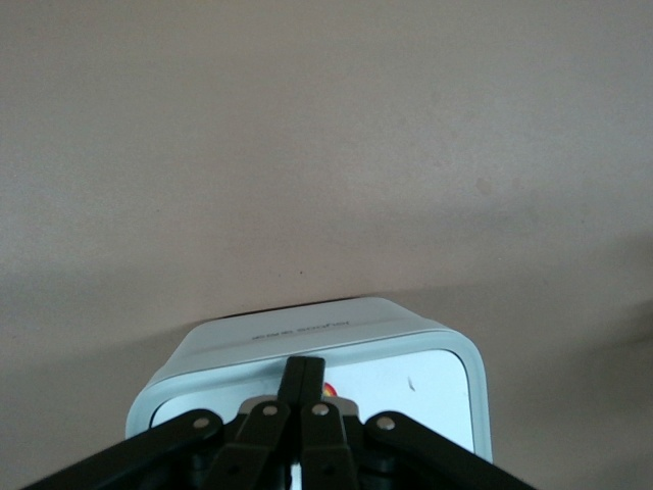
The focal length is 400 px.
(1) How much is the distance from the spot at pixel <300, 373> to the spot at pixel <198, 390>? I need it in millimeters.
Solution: It's about 40mm.
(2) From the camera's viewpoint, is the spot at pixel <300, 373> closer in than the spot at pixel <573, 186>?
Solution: Yes
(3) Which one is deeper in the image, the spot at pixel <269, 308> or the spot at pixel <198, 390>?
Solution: The spot at pixel <269, 308> sits farther back.
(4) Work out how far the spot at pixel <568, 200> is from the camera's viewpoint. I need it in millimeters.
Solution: That's 302mm.
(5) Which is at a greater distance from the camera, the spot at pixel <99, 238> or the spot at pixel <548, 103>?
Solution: The spot at pixel <548, 103> sits farther back.
